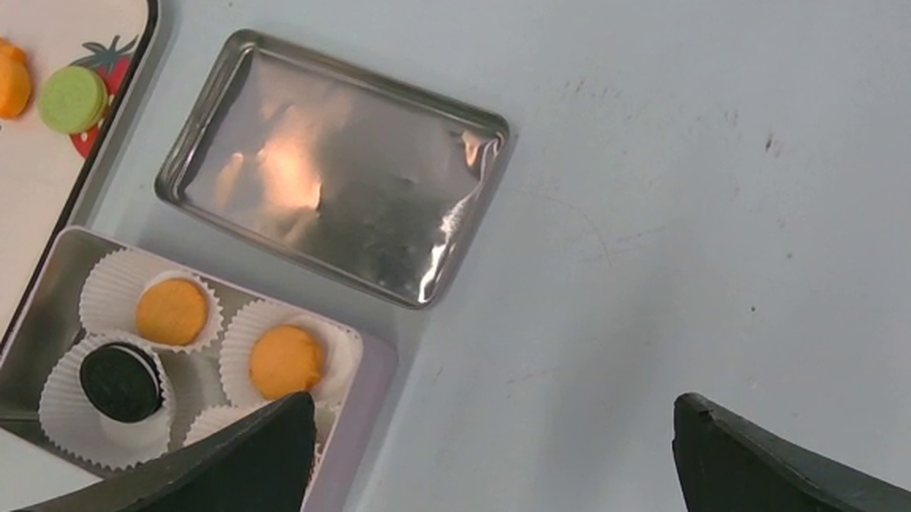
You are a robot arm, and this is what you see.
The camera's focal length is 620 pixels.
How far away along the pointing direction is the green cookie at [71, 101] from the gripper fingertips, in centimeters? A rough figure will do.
28cm
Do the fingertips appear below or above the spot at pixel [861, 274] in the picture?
Below
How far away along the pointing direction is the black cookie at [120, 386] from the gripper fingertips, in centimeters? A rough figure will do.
11cm
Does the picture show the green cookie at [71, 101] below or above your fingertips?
Above
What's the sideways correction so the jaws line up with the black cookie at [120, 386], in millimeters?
203mm left
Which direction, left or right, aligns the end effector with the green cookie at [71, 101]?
Left
